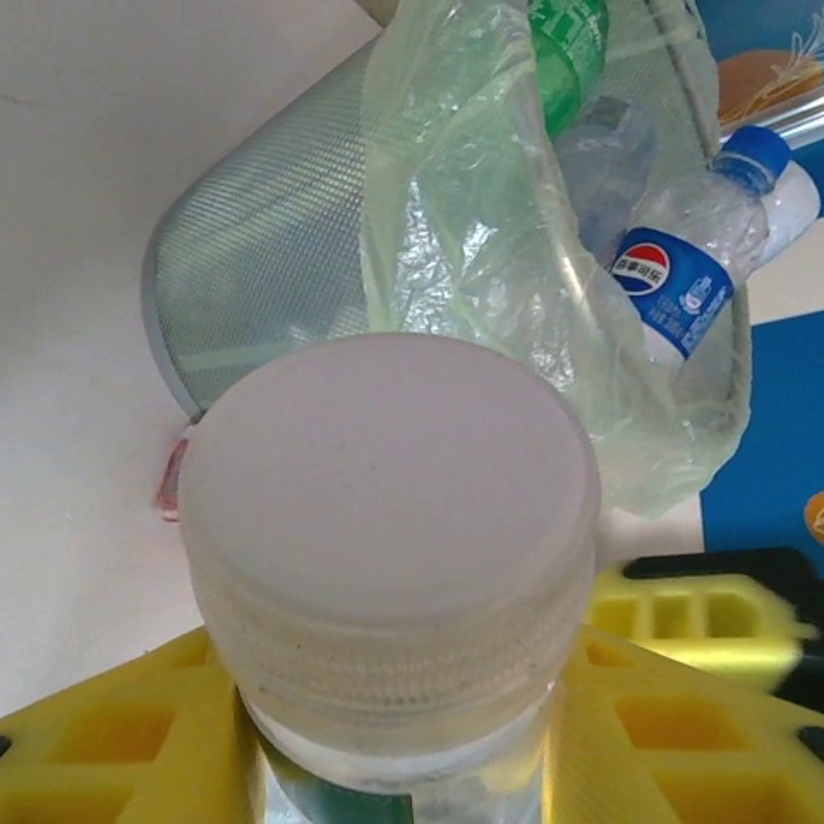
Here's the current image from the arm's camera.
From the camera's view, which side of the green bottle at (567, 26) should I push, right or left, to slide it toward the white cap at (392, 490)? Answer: right
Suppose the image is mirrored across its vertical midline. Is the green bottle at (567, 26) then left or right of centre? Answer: left
